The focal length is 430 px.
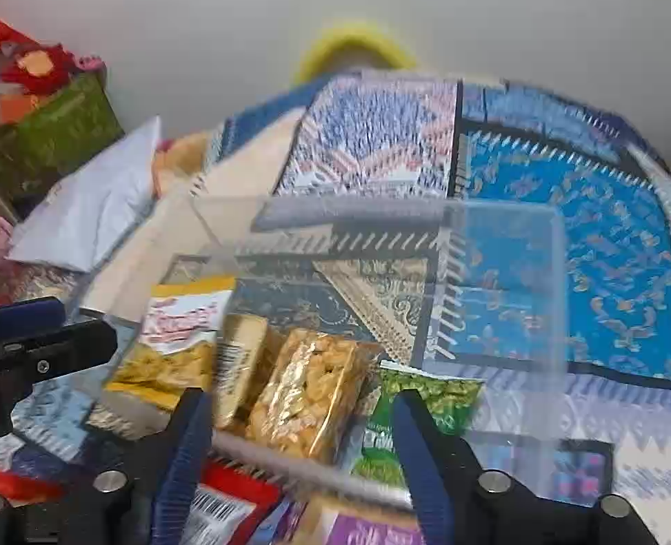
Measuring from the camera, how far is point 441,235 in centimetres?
30.3

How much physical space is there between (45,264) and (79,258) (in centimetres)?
9.8

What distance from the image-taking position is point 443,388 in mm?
213

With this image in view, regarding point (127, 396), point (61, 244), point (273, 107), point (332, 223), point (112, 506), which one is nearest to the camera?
point (112, 506)

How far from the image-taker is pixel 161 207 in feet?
1.529

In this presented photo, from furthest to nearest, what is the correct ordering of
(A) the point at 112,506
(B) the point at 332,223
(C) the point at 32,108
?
(C) the point at 32,108 > (B) the point at 332,223 > (A) the point at 112,506

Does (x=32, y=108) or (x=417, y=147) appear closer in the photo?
(x=417, y=147)

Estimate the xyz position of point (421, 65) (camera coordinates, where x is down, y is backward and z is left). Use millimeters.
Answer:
(-620, -1152, -266)

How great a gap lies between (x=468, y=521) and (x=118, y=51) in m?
1.737

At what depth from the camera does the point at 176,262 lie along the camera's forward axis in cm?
38.4

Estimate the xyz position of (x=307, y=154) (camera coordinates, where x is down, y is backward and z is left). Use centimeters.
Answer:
(-12.2, -43.0, 2.7)

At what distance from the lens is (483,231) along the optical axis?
0.814 feet

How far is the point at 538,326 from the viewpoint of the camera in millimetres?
245

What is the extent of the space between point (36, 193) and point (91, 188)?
742mm

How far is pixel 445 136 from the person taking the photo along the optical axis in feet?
1.314

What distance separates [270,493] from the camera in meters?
0.208

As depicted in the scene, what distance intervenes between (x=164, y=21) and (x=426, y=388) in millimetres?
1494

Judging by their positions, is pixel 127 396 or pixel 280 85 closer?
pixel 127 396

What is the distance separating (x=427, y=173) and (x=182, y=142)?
1.699 feet

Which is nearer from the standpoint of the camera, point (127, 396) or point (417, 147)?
point (127, 396)

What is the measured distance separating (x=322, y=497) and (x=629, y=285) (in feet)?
0.823

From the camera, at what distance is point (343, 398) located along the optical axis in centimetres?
21.7

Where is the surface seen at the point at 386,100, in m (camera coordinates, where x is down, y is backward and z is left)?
(-0.193, -0.451, -0.060)
